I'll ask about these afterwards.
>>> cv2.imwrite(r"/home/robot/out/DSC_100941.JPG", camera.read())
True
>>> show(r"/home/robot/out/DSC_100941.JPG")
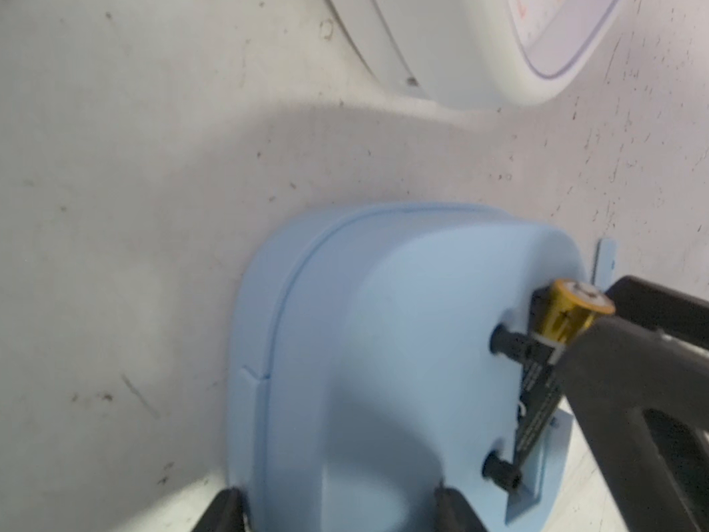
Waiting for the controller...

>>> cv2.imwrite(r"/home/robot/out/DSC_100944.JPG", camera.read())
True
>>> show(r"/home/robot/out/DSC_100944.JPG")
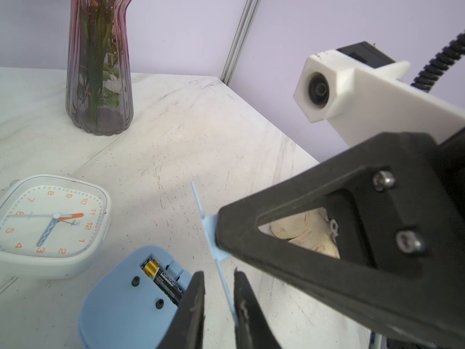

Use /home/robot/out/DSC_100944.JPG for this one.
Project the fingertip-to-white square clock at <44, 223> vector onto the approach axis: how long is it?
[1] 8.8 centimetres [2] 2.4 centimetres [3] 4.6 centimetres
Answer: 1
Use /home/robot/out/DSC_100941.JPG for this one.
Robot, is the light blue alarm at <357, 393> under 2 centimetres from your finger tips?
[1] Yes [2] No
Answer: 2
